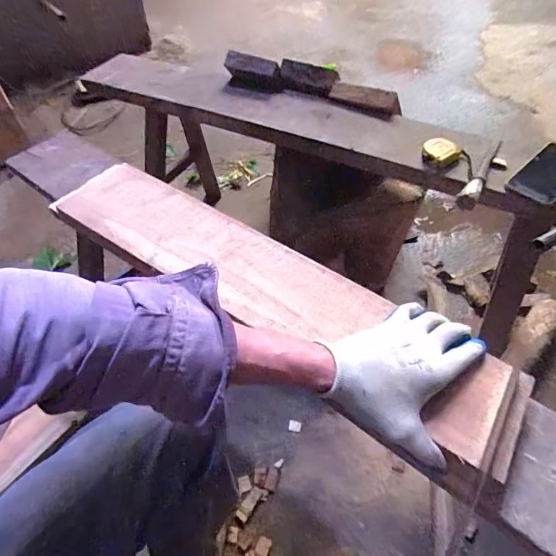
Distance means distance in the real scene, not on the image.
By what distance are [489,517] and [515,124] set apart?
1.75m

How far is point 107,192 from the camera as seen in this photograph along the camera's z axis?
0.64 metres

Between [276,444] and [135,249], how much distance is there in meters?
0.53

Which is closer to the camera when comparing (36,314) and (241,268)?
(36,314)

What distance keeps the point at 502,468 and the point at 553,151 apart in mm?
587

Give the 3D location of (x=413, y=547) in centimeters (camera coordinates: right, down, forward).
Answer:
(24.4, 48.5, 72.5)

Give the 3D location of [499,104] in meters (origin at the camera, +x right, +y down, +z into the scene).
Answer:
(0.983, -0.770, 1.788)

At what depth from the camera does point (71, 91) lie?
5.532 feet

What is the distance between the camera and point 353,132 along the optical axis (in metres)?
0.76

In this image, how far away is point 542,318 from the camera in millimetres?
986

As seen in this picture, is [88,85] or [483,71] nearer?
[88,85]

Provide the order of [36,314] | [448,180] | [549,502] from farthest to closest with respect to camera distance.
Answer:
[448,180] → [549,502] → [36,314]

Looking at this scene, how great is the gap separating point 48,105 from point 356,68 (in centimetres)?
155.5

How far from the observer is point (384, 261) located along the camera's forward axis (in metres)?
0.96

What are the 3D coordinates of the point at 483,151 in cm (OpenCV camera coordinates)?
(36.0, -22.1, 70.5)

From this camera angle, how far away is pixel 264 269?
0.51 m

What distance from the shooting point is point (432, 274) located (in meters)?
1.16

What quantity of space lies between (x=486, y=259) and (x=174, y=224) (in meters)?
0.97

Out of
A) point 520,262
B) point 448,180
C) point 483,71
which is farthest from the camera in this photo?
point 483,71

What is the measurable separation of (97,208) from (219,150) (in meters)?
0.91

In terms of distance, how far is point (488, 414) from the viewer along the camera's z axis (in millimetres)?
386

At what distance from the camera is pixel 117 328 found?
287mm

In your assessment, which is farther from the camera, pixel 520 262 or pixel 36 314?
pixel 520 262
